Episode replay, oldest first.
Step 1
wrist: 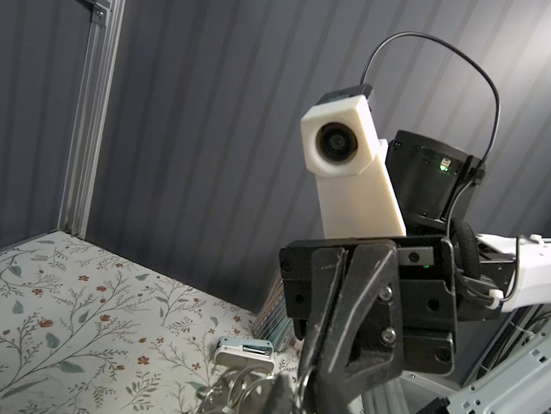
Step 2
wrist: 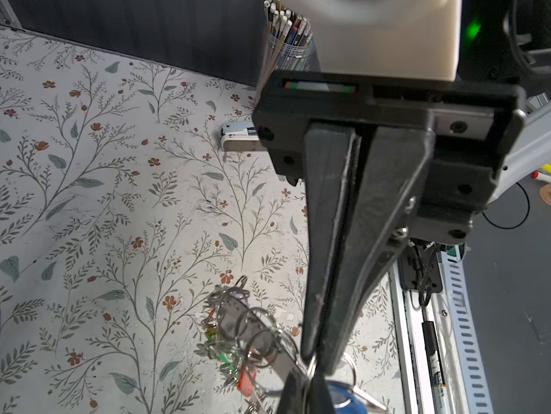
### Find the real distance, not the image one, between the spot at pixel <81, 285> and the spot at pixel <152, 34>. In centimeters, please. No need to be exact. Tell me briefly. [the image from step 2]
About 45 centimeters, straight-line.

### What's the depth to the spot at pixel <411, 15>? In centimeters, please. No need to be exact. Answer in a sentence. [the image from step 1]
I'd estimate 53 centimeters.

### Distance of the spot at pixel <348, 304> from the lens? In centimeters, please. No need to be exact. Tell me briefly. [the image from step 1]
Around 13 centimeters.

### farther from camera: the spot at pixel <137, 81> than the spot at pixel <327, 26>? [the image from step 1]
yes

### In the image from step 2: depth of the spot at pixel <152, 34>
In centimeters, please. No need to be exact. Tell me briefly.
Depth: 60 centimeters.

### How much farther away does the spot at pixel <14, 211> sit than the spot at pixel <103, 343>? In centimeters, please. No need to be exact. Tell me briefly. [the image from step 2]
About 6 centimeters further away.

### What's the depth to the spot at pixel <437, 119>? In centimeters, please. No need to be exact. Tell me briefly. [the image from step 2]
Roughly 10 centimeters.

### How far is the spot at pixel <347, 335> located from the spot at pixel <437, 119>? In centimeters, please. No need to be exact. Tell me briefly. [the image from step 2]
~8 centimeters

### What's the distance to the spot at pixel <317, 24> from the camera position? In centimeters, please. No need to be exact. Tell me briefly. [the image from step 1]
56 centimeters, roughly.

